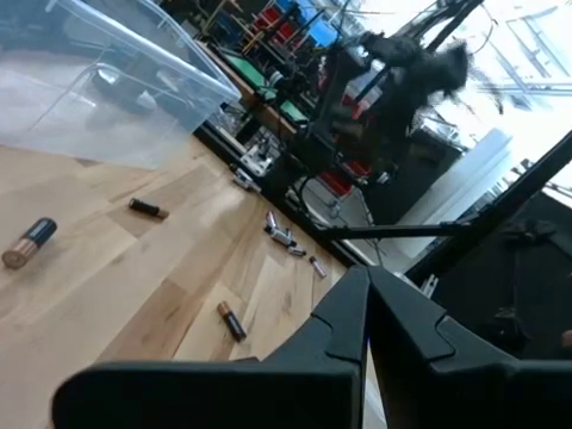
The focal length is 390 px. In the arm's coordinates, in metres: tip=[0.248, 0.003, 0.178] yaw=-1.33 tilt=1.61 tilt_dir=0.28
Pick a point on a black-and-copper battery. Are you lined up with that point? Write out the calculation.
Black-and-copper battery: pixel (18, 255)
Where the gripper would land if lowered vertically: below the picture
Error right in the picture ≈ -0.134 m
Error up in the picture ≈ 0.142 m
Picture right, in the arm's axes = (cos(yaw), sin(yaw)) = (cos(-1.33), sin(-1.33)) = (0.238, -0.971)
Picture up, in the arm's axes = (-sin(yaw), cos(yaw)) = (0.971, 0.238)
Move = error right × picture right + error up × picture up = -0.134 × (0.238, -0.971) + 0.142 × (0.971, 0.238) = (0.106, 0.164) m
Goal = tip + move = (0.248, 0.003) + (0.106, 0.164) = (0.354, 0.167) m
Length of the move = √(0.106² + 0.164²) = 0.195 m
Lined up (within 0.02 m)? 0.195 ≥ 0.02, so no
